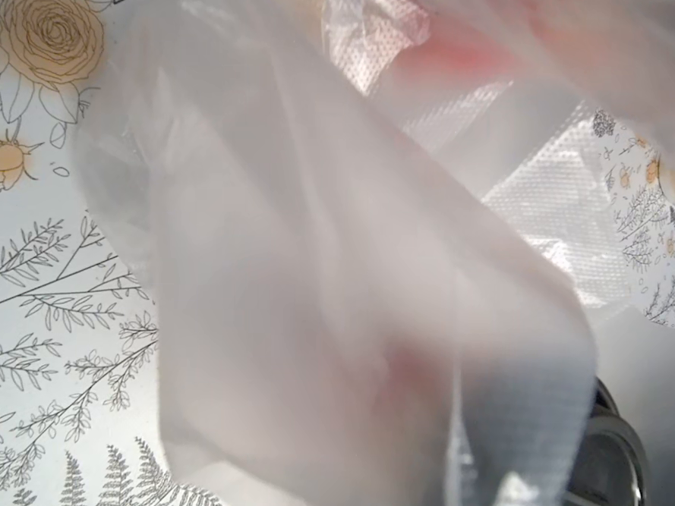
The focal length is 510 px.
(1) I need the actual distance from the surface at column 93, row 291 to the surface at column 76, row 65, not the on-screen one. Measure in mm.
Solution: 94 mm
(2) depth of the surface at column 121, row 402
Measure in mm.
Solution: 245 mm
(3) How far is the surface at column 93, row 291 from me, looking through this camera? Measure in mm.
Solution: 233 mm
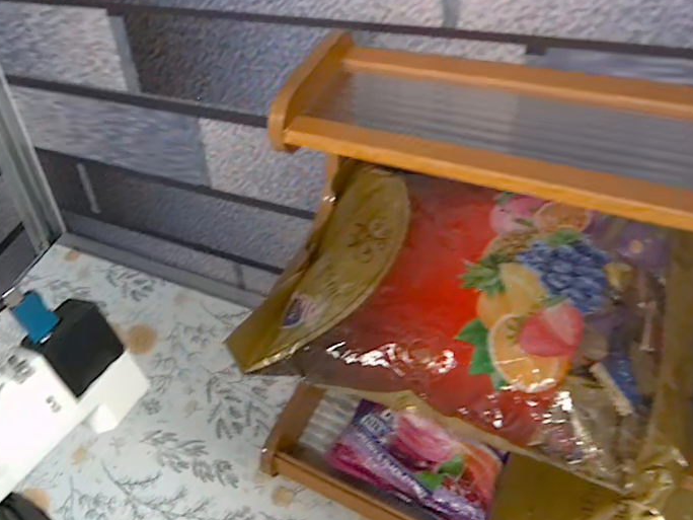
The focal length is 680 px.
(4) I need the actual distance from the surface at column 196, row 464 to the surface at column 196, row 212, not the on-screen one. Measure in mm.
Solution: 262 mm
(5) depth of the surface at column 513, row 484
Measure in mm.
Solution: 561 mm
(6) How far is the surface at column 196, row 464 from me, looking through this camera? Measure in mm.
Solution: 610 mm
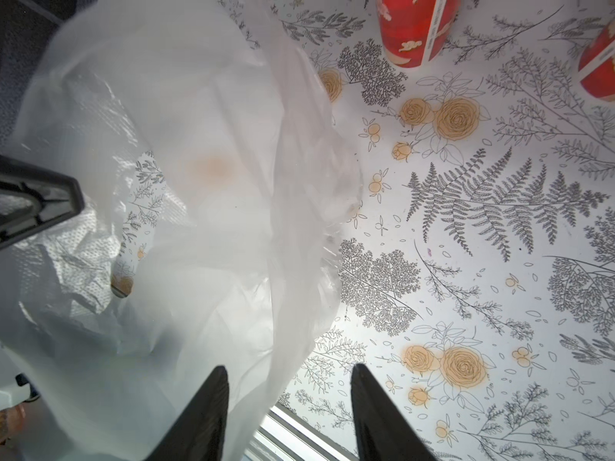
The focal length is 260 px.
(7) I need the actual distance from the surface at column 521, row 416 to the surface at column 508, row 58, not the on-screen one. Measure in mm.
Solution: 323 mm
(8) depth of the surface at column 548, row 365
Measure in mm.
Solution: 261 mm
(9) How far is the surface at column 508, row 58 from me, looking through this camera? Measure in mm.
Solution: 264 mm
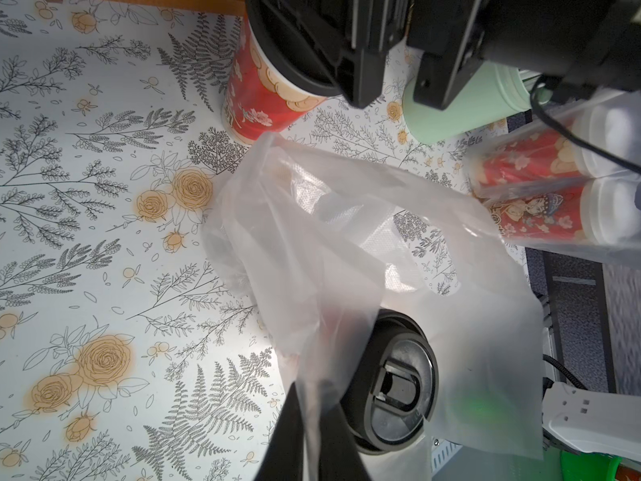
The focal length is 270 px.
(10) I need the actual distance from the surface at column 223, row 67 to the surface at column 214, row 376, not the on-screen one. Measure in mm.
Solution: 319 mm
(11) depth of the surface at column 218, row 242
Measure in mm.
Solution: 292 mm
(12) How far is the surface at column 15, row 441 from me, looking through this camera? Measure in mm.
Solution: 209 mm
